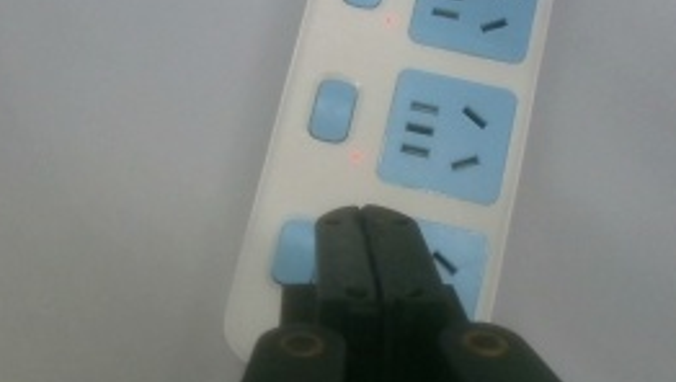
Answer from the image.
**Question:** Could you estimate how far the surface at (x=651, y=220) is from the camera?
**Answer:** About 18.7 cm from the camera.

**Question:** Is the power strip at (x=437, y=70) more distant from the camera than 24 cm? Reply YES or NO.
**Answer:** NO

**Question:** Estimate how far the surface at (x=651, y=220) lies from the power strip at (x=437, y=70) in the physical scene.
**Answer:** I get 8.8 cm.

